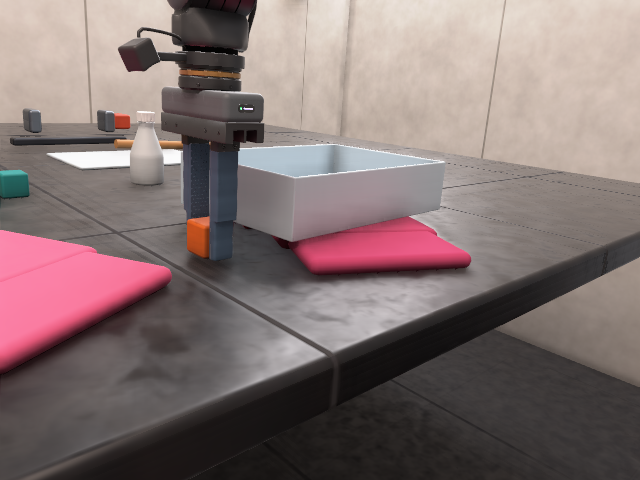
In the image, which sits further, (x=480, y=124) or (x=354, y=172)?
(x=480, y=124)

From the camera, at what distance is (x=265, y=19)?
254.7 centimetres

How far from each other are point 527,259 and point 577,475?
1208 mm

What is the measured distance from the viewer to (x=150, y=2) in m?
2.163

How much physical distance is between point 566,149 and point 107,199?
6.193 feet

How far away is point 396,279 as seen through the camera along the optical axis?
57.9 centimetres

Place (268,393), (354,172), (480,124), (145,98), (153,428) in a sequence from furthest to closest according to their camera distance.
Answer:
(480,124), (145,98), (354,172), (268,393), (153,428)

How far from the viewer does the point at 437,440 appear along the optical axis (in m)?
1.682

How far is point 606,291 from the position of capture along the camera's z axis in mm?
2121

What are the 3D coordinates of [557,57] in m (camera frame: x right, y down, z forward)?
(0.946, -0.727, 2.131)

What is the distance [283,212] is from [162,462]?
342mm

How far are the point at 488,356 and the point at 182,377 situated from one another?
2.087 meters

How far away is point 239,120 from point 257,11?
2222mm

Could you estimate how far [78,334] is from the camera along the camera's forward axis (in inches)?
16.24

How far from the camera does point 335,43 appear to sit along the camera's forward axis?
2880 mm

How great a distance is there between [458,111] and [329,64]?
79.5cm

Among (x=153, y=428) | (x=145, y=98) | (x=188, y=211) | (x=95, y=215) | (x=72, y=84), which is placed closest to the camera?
(x=153, y=428)

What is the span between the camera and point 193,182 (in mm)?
590

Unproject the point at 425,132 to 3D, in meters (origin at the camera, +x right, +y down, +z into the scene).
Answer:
(0.521, -0.531, 2.641)

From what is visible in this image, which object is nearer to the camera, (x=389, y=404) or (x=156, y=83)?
(x=389, y=404)

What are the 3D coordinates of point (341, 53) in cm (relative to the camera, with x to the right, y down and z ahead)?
(11.8, -102.1, 292.7)

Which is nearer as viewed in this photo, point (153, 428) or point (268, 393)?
point (153, 428)

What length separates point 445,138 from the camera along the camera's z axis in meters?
2.562
